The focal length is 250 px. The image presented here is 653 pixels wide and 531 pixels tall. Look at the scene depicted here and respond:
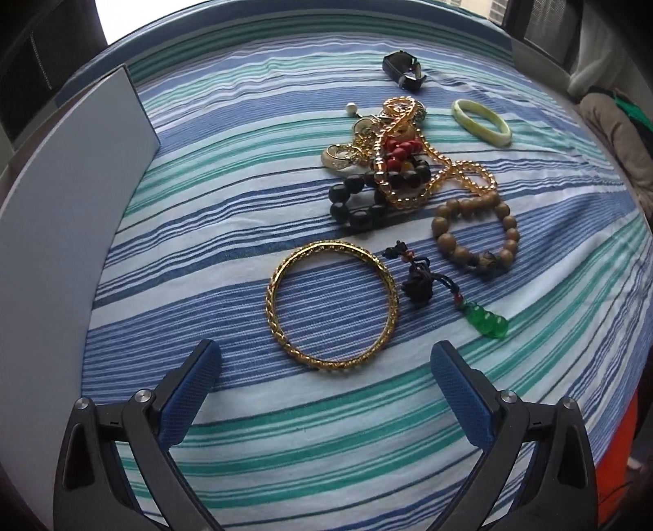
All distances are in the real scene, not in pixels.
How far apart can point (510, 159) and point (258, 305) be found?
266mm

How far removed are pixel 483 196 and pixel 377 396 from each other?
152mm

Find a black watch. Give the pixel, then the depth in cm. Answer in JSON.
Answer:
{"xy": [404, 72], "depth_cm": 22.9}

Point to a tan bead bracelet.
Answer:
(476, 233)

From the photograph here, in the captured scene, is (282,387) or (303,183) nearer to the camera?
(282,387)

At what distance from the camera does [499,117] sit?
0.676 ft

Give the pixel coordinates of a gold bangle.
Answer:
(333, 304)

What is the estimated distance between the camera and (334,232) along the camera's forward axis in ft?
0.477

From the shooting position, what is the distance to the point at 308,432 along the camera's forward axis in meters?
0.101

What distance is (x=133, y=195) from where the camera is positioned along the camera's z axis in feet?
0.533

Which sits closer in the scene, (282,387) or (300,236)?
(282,387)

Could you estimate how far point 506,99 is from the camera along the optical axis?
0.856 feet

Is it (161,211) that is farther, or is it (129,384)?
(161,211)

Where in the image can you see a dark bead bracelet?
(359, 204)

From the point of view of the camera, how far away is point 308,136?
0.183 meters

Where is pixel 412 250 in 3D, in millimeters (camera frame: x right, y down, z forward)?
(51, -11, 141)

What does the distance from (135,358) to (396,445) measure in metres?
0.151

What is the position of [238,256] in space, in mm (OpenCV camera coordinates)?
(-49, -8, 137)

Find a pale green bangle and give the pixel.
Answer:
(482, 123)

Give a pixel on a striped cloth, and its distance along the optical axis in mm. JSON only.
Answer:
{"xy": [245, 172], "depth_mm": 166}

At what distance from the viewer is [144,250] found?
14.0cm

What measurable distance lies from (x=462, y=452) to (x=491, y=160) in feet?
0.769

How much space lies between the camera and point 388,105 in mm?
181
